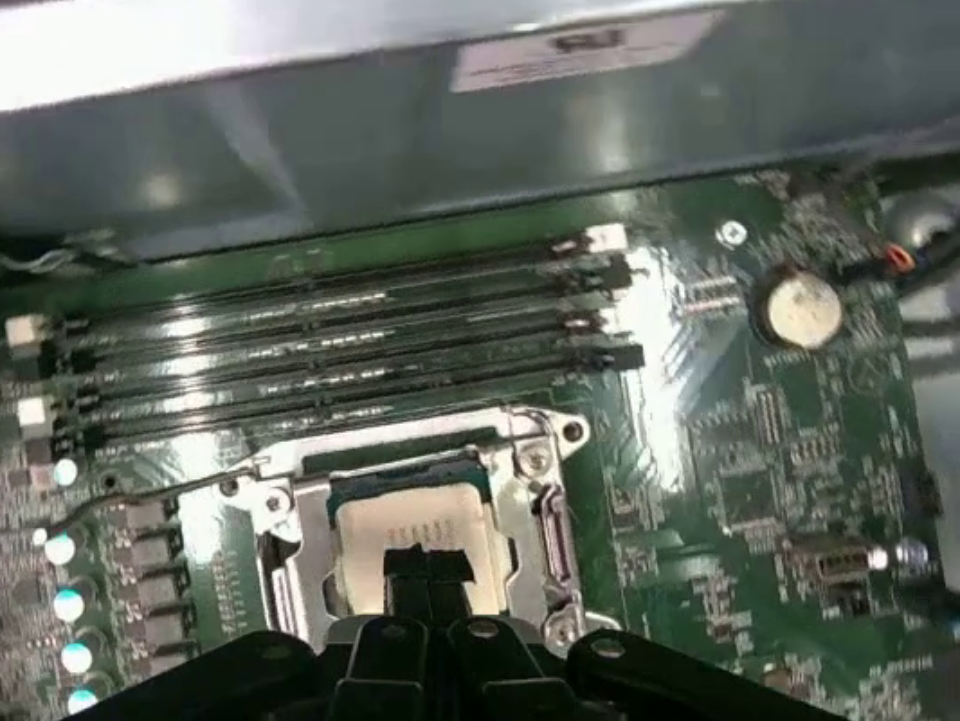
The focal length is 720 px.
How far away does the round coin cell battery sit from the point where this was shot? Measure in cm. Number only.
19.1
Does a 0.98 cm opening suffice to grasp the round coin cell battery across its width?
No.
